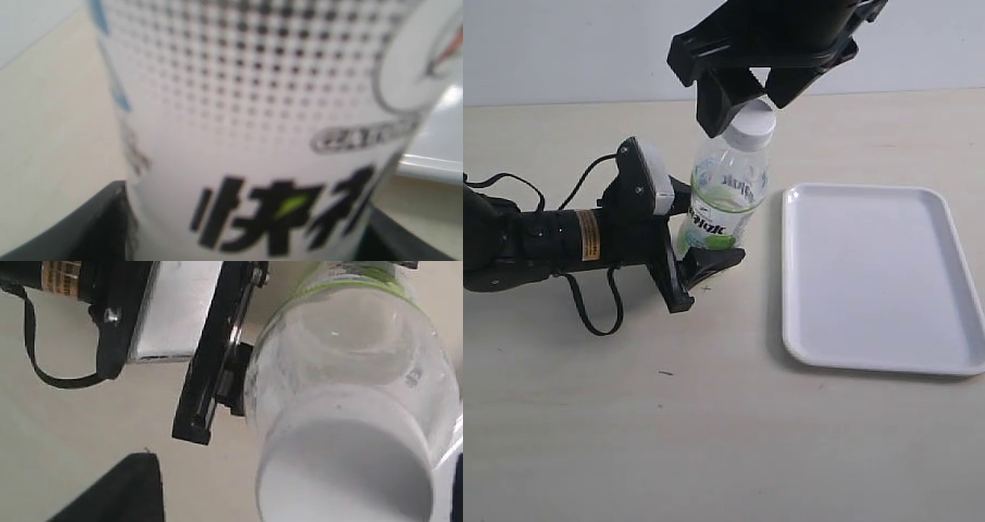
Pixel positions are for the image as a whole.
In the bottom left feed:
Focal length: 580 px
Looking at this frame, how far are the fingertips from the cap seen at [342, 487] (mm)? 7 millimeters.
